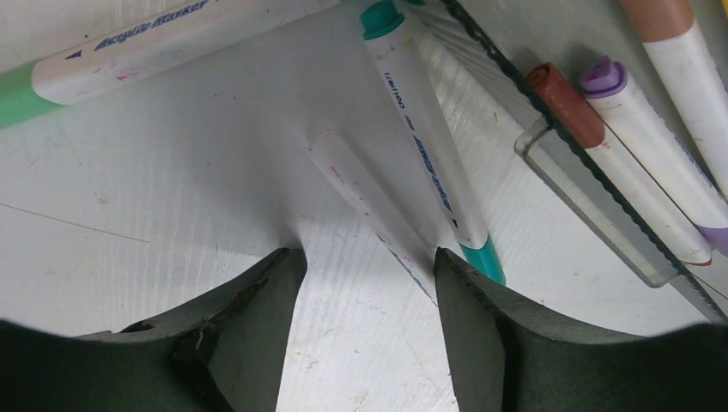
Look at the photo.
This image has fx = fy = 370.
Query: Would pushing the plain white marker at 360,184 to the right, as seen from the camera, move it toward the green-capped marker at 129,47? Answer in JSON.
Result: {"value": "no"}
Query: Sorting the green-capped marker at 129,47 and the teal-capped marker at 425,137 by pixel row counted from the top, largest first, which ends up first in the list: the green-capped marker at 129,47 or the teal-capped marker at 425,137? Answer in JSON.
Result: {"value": "the teal-capped marker"}
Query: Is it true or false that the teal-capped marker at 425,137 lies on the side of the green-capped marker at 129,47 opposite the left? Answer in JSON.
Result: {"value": "true"}
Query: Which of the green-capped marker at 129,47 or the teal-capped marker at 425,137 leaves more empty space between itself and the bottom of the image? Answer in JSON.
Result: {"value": "the green-capped marker"}
